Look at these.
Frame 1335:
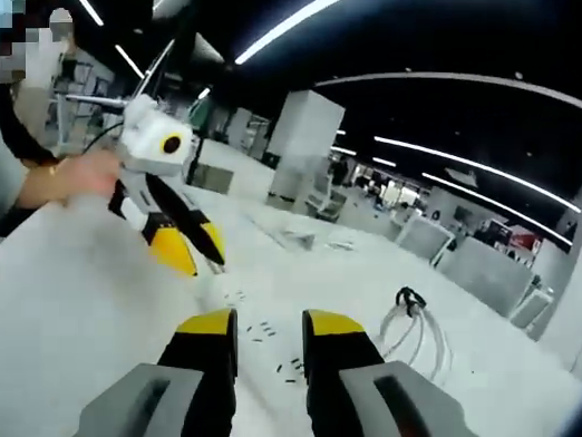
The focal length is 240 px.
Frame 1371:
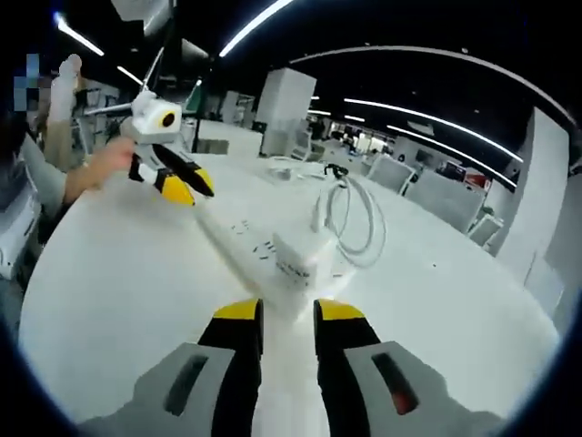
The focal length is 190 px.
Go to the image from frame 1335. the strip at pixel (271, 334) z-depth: 0.19 m
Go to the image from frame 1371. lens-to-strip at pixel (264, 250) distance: 0.19 m
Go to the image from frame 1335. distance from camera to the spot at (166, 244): 0.19 m
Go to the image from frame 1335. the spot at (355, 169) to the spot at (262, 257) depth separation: 4.56 m
